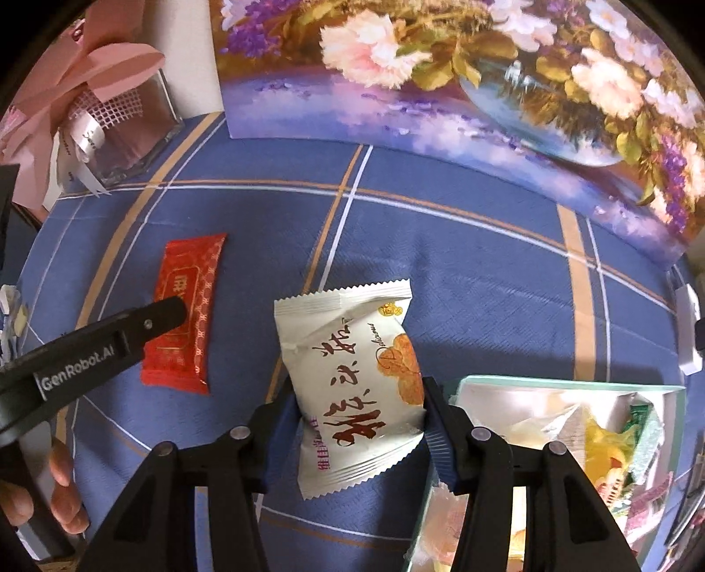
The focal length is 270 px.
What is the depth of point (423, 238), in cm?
18.1
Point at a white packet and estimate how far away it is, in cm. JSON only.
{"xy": [348, 358], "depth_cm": 10.6}
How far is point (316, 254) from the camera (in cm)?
17.7
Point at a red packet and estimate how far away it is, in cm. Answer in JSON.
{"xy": [175, 358], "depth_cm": 14.6}
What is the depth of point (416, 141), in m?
0.202
